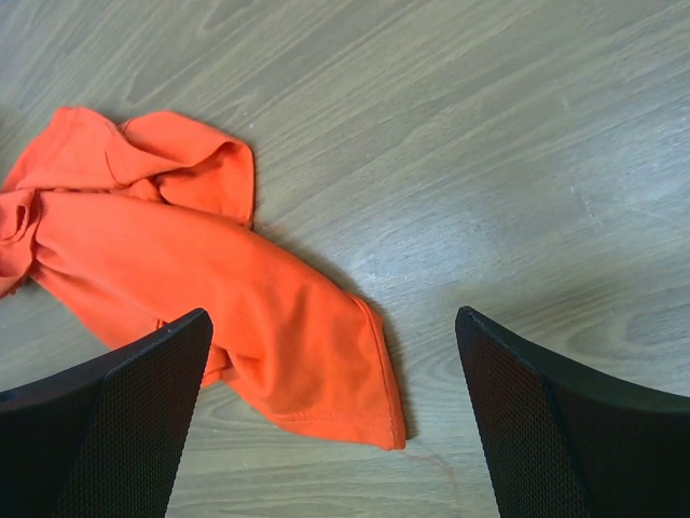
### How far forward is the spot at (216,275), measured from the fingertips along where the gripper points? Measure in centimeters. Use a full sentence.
Projected onto the approach axis, the distance from the fingertips to the spot at (216,275) comes to 8.5 cm.

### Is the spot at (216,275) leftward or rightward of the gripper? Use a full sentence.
The spot at (216,275) is positioned to the gripper's left.

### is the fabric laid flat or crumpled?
crumpled, with loose folds

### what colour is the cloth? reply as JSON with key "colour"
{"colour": "orange-red"}

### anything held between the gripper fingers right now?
no, nothing between them

